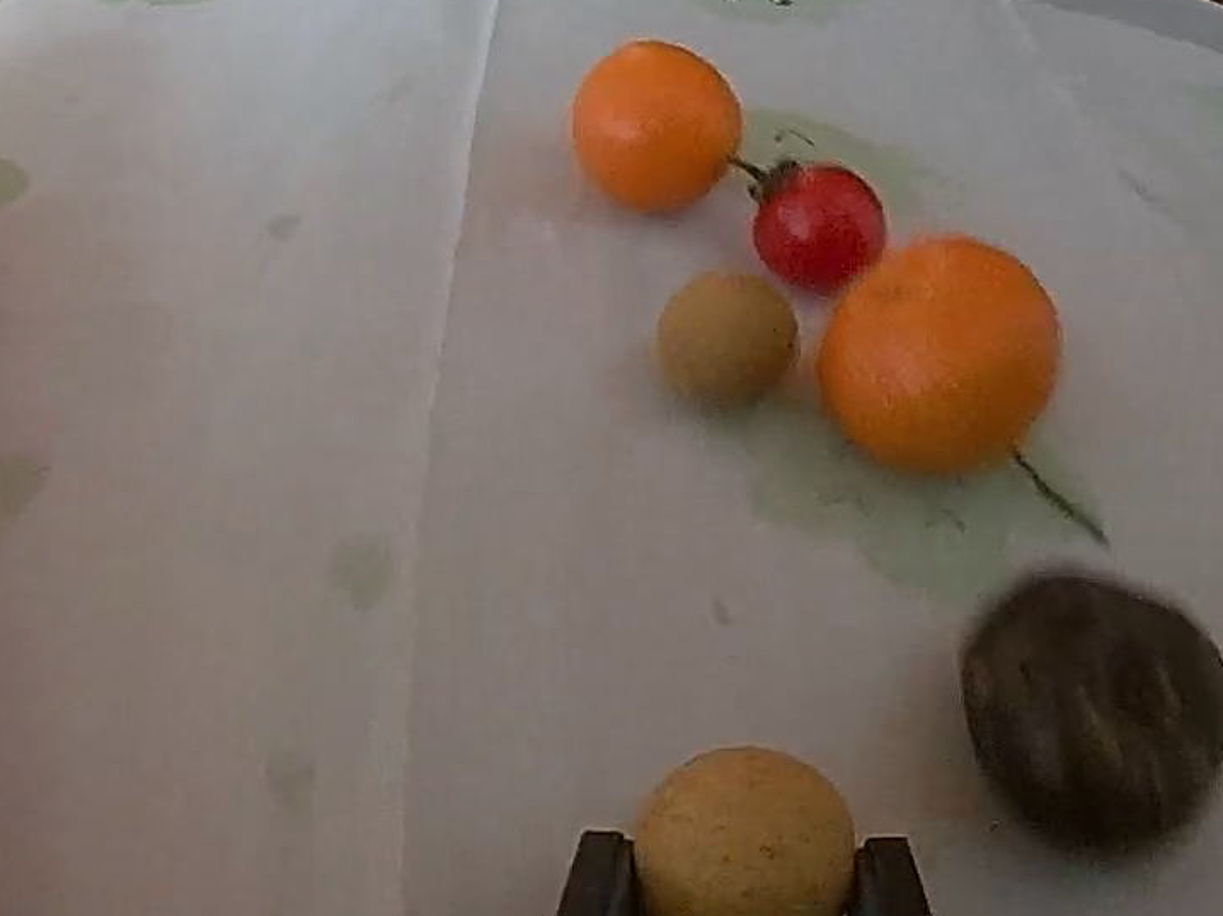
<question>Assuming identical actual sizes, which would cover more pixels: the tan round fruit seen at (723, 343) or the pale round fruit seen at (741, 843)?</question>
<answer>The pale round fruit.</answer>
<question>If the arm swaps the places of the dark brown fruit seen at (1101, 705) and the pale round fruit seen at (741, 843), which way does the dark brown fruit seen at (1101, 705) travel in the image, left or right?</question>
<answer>Left.</answer>
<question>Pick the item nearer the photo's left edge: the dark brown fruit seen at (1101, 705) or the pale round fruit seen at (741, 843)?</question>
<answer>The pale round fruit.</answer>
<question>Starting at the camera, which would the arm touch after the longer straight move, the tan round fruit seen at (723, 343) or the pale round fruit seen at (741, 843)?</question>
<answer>The tan round fruit.</answer>
